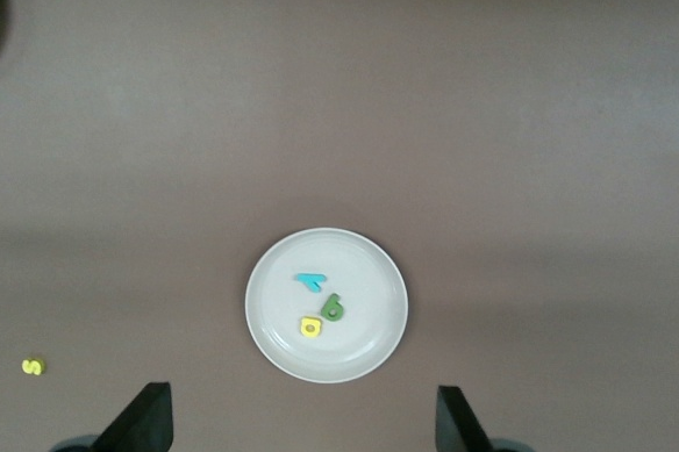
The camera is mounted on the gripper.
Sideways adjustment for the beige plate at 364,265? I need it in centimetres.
Right by 4.7 centimetres.

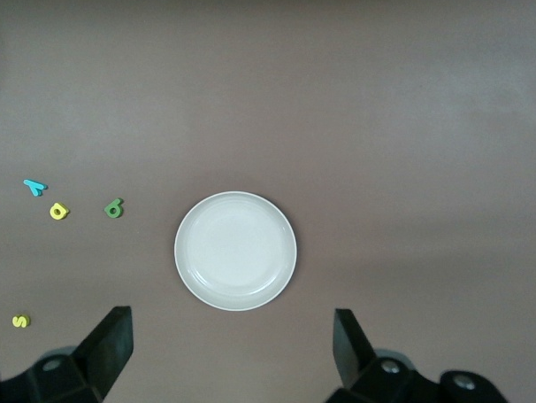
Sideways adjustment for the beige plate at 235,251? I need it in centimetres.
Left by 2.4 centimetres.

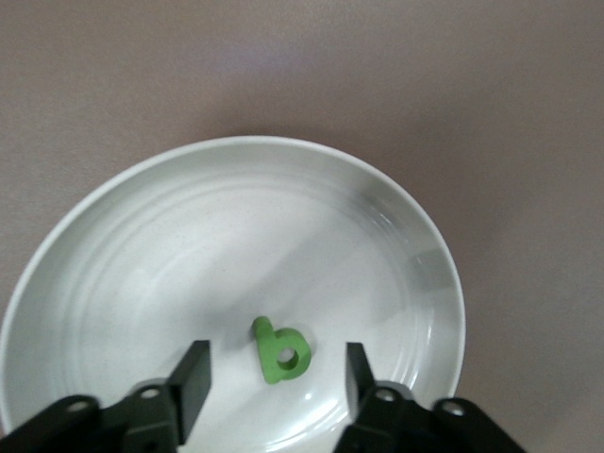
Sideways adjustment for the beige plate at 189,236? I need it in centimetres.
Left by 4.0 centimetres.

